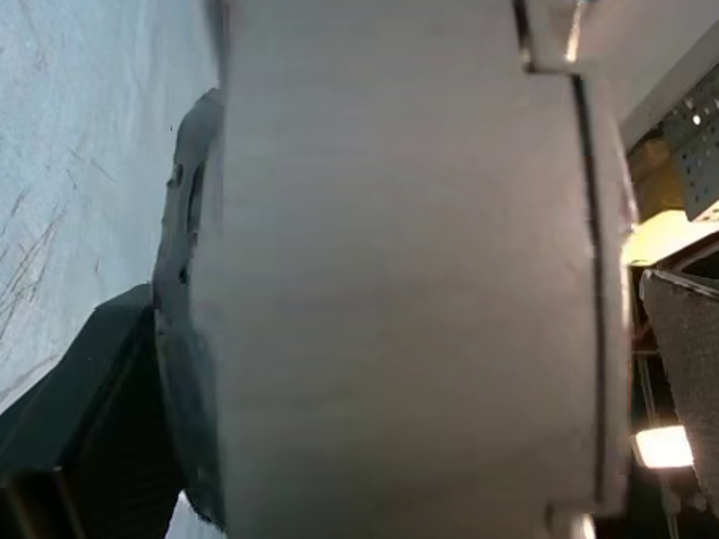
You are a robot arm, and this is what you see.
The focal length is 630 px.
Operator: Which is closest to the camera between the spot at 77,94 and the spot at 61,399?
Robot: Pretty sure it's the spot at 61,399.
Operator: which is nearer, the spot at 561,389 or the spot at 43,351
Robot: The spot at 561,389 is closest.
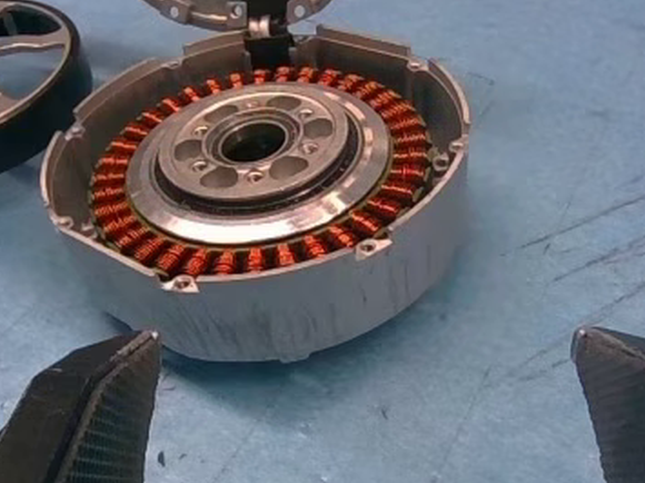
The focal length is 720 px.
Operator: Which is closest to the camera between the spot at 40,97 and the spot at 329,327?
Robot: Pretty sure it's the spot at 329,327.
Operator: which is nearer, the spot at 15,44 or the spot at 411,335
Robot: The spot at 411,335 is closest.
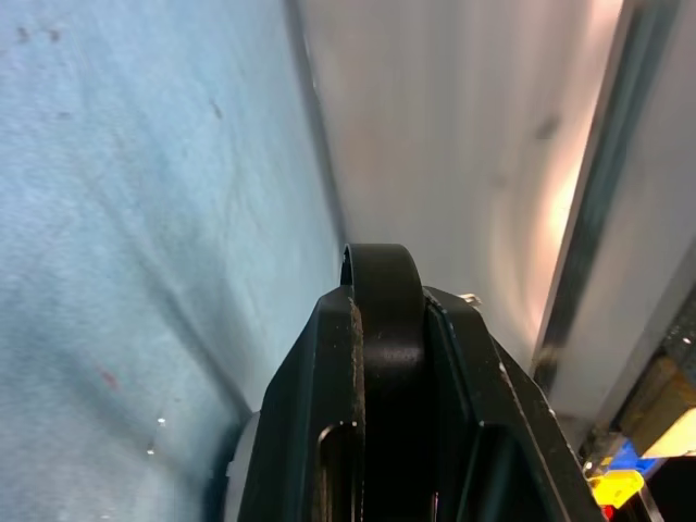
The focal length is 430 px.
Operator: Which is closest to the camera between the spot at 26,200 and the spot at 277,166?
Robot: Pretty sure it's the spot at 26,200.
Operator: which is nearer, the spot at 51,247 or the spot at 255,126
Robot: The spot at 51,247 is closest.
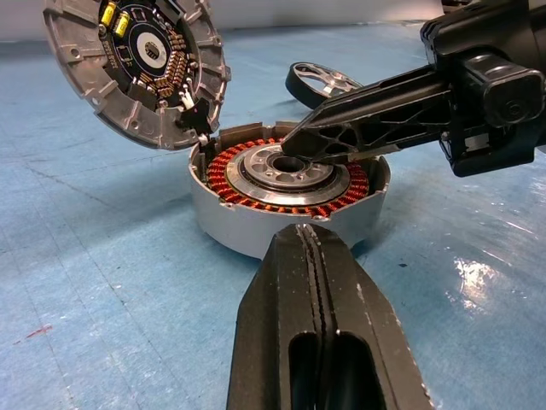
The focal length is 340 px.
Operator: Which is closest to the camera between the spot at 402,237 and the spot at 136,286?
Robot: Pretty sure it's the spot at 136,286.
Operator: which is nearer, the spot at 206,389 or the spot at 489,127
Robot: The spot at 206,389 is closest.
